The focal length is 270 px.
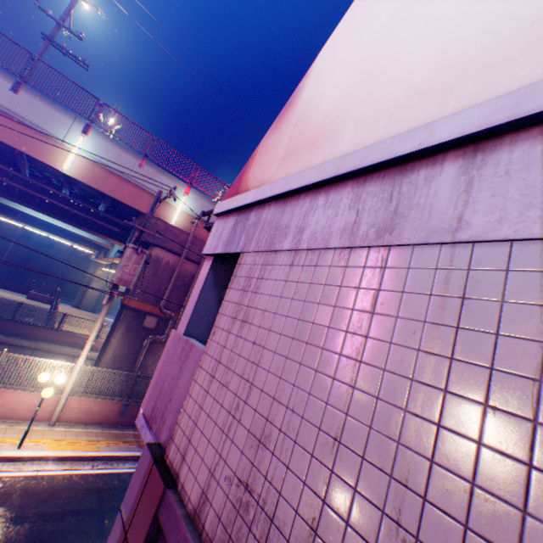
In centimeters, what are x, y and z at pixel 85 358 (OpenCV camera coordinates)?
(-721, 337, 1051)

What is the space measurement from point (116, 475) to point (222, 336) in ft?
32.6

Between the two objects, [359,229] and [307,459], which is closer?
[307,459]

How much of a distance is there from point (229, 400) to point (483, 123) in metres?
2.41

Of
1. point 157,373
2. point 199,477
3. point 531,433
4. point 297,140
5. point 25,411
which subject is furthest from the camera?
point 25,411

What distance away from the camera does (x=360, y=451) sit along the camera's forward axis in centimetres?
130

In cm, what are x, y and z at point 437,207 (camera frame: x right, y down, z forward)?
(90, -35, 147)

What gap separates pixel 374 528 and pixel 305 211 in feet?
6.60

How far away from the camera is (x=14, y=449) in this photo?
8242mm

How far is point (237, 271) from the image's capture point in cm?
288

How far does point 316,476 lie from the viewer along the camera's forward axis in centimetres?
141

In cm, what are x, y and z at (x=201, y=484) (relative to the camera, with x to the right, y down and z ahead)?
(-53, 160, 204)

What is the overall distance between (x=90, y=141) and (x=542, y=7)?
50.2ft

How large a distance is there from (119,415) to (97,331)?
152 inches

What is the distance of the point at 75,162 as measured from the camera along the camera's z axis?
1211cm

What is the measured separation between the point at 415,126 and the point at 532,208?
990 millimetres

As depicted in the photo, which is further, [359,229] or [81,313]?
[81,313]

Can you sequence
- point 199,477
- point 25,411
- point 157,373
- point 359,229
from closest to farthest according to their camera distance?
point 359,229
point 199,477
point 157,373
point 25,411

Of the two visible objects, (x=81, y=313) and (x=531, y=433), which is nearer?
(x=531, y=433)

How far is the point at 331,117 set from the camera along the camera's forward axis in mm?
2682

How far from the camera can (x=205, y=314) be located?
3.63 m

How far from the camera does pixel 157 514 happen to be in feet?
7.06

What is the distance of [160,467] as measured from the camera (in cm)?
239
